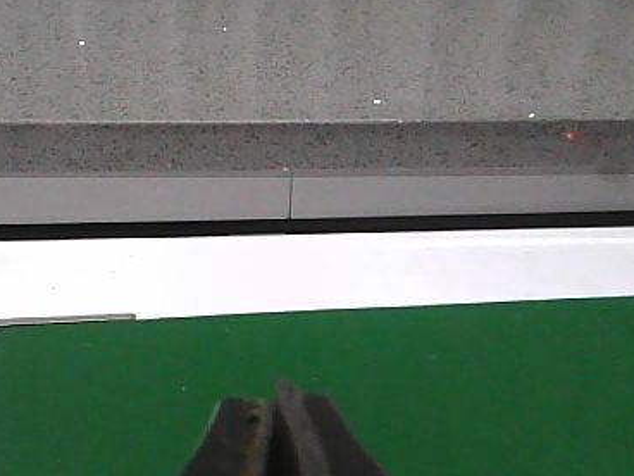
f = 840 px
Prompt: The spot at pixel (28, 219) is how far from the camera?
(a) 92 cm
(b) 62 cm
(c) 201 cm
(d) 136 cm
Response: b

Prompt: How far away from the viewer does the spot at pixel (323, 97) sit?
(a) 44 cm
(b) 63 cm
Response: b

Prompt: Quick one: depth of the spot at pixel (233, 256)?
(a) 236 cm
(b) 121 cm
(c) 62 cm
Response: c

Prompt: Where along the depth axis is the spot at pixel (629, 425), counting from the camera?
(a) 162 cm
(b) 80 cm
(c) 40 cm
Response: c

